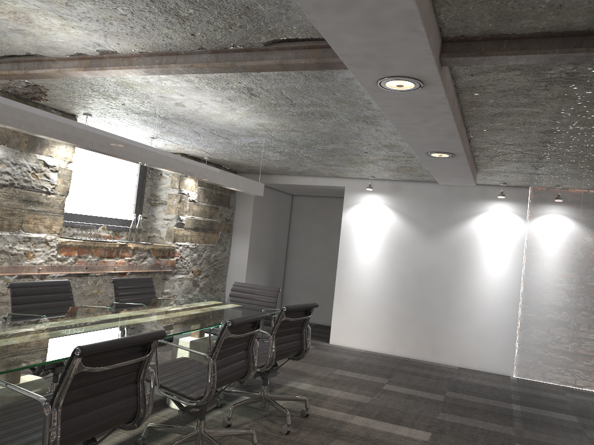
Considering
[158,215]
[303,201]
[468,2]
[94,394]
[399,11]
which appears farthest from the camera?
[303,201]

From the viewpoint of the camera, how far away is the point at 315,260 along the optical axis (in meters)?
8.18

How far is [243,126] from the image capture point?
4.19m

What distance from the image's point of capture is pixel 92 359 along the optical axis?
73.0 inches

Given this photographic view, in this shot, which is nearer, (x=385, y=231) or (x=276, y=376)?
(x=276, y=376)

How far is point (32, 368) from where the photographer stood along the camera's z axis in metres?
3.10

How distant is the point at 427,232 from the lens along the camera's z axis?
623 centimetres

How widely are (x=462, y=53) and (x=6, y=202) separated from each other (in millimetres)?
3464

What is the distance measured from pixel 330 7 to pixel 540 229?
99.3 inches

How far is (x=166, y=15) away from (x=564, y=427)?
7.02ft

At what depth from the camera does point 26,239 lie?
4108mm

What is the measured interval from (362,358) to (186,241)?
2.49 meters

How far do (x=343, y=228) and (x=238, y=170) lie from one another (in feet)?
5.43

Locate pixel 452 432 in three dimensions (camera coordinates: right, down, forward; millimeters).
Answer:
(1124, 1523, 3727)

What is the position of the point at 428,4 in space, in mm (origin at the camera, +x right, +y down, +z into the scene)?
(444, -737, 1740)

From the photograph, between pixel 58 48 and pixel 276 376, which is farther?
pixel 276 376

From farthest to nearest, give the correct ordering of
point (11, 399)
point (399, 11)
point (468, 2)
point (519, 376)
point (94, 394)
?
point (519, 376), point (11, 399), point (94, 394), point (468, 2), point (399, 11)

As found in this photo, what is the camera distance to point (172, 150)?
586cm

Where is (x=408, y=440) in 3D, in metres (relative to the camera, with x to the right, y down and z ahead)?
(0.75, 1.48, 3.49)

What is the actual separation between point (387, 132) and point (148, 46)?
1958mm

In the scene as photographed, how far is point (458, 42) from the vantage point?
2.10m

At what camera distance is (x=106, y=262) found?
194 inches

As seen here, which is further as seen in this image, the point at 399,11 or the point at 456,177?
the point at 456,177
